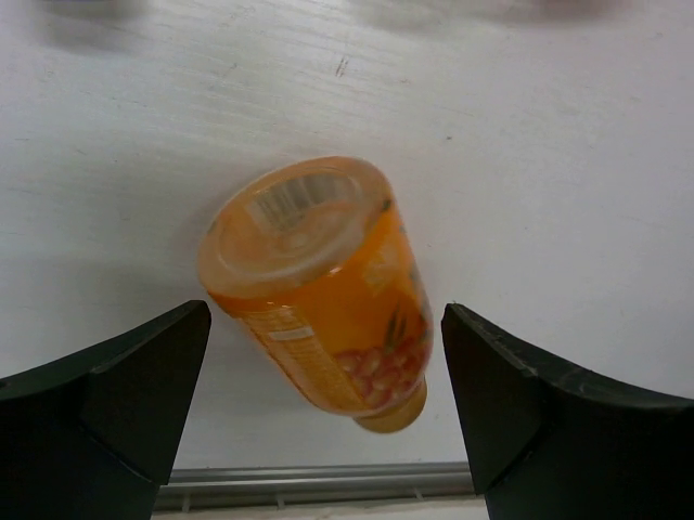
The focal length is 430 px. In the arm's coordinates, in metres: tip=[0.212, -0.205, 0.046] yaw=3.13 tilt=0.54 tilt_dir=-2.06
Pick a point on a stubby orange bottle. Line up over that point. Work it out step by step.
Stubby orange bottle: pixel (316, 288)
Spot straight below the gripper: (323, 311)
Gap right in the picture ≈ -0.007 m
Gap up in the picture ≈ 0.023 m
Picture right, in the arm's axes = (cos(yaw), sin(yaw)) = (cos(3.13), sin(3.13)) = (-1.000, 0.012)
Picture up, in the arm's axes = (-sin(yaw), cos(yaw)) = (-0.012, -1.000)
Move = gap right · picture right + gap up · picture up = -0.007 · (-1.000, 0.012) + 0.023 · (-0.012, -1.000) = (0.007, -0.023) m
Target = tip + move = (0.212, -0.205) + (0.007, -0.023) = (0.219, -0.228) m
Length of the move = √(0.007² + (-0.023)²) = 0.024 m
Lined up before the move (within 0.02 m)? 0.024 ≥ 0.02, so no
